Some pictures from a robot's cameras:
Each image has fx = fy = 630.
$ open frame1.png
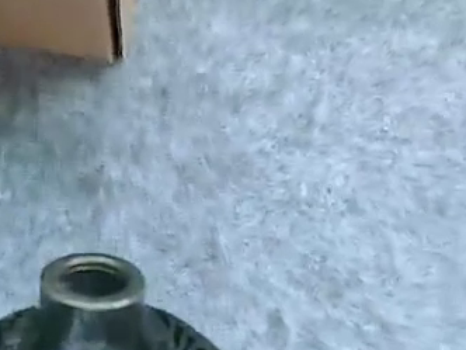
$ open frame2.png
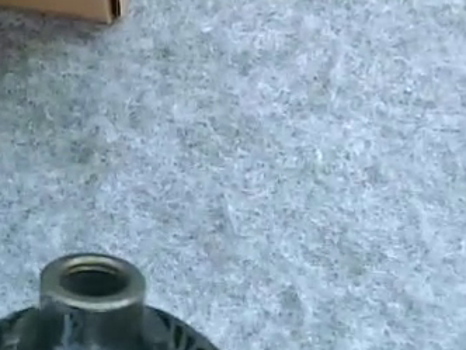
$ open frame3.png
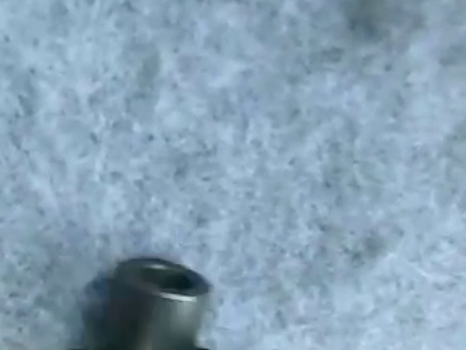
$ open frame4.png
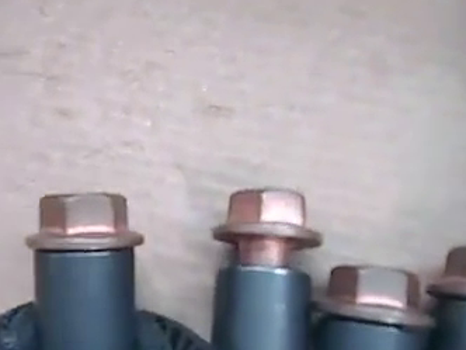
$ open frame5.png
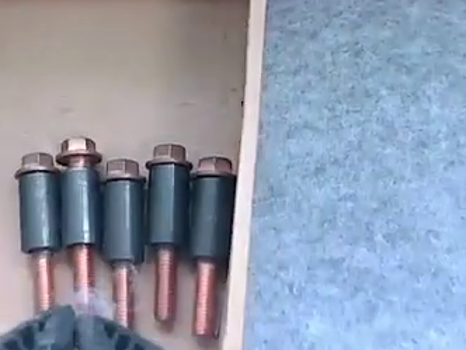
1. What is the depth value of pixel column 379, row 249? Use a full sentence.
Pixel column 379, row 249 lies at roughly 26.9 centimeters from the camera.
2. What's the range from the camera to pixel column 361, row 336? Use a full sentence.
From the lens, pixel column 361, row 336 is about 26.0 centimeters away.
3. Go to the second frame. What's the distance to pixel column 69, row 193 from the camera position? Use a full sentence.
Pixel column 69, row 193 sits 17.7 centimeters from the camera.
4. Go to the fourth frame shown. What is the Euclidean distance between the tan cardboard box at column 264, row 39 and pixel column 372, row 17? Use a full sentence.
Measured point to point, the tan cardboard box at column 264, row 39 and pixel column 372, row 17 are 2.5 centimeters apart.
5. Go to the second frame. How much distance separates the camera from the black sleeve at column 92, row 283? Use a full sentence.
The depth of the black sleeve at column 92, row 283 is 10.9 centimeters.
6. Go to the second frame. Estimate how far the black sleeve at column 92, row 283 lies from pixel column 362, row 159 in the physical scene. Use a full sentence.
Pixel column 362, row 159 and the black sleeve at column 92, row 283 are 10.0 centimeters apart.
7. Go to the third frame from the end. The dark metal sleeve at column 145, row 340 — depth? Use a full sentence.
By my estimate, the dark metal sleeve at column 145, row 340 is 10.7 centimeters from the camera.
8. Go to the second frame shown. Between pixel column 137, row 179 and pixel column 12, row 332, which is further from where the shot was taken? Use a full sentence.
Between pixel column 12, row 332 and pixel column 137, row 179, the object deeper in the scene is pixel column 137, row 179.
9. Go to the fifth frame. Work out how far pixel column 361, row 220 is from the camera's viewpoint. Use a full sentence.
Looking through the camera, pixel column 361, row 220 is about 27.2 centimeters away.
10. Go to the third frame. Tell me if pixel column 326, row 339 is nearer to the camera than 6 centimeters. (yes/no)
no
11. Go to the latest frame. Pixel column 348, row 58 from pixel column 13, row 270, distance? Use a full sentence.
As the crow flies, pixel column 348, row 58 to pixel column 13, row 270 is 17.9 centimeters.
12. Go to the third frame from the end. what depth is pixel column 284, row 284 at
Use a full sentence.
The camera sees pixel column 284, row 284 at a depth of 13.5 centimeters.
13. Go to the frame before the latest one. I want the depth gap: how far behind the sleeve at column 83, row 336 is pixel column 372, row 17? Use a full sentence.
Compared with the sleeve at column 83, row 336, pixel column 372, row 17 is farther from the lens by 4.8 centimeters.
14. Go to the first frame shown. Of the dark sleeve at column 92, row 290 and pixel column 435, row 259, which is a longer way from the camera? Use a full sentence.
Seen from the camera, of the dark sleeve at column 92, row 290 and pixel column 435, row 259 the further one is pixel column 435, row 259.
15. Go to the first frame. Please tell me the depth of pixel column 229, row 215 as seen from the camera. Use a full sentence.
The photo places pixel column 229, row 215 at a depth of 19.8 centimeters.
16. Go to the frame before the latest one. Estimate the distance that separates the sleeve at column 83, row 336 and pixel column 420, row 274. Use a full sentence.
Measured point to point, the sleeve at column 83, row 336 and pixel column 420, row 274 are 7.3 centimeters apart.
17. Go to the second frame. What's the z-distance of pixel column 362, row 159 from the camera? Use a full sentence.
The depth at pixel column 362, row 159 is 18.5 centimeters.
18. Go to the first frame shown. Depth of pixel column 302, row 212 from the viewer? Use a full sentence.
From where the picture was taken, pixel column 302, row 212 is about 20.0 centimeters away.
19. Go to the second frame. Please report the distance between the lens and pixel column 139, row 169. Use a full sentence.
The camera sees pixel column 139, row 169 at a depth of 18.1 centimeters.
